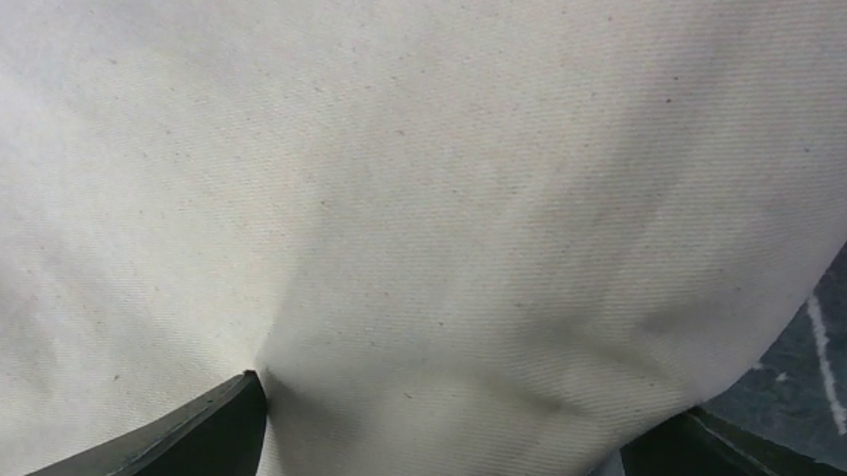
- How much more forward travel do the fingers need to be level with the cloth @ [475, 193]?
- Roughly 1.5 cm.
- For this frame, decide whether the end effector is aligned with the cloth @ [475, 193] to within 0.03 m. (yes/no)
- No.
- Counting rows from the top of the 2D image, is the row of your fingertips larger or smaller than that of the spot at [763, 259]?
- Larger.
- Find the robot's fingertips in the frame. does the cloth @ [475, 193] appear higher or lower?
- Higher.
